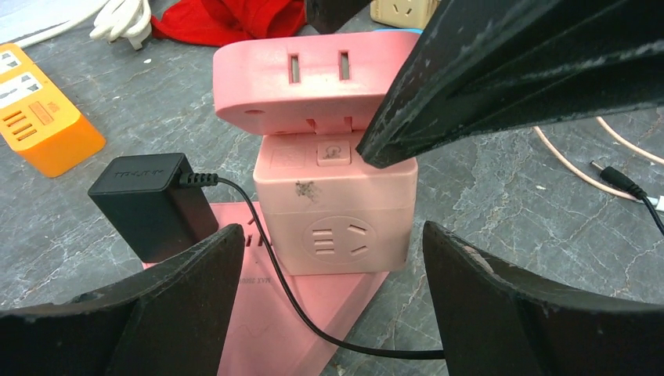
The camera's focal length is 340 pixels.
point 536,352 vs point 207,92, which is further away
point 207,92
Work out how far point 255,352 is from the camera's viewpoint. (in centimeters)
roughly 13.3cm
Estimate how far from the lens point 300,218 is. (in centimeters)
roughly 12.6cm
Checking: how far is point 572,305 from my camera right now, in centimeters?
roughly 6.2cm
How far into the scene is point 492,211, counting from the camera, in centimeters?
roughly 21.3cm
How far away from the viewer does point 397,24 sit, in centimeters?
roughly 33.2cm
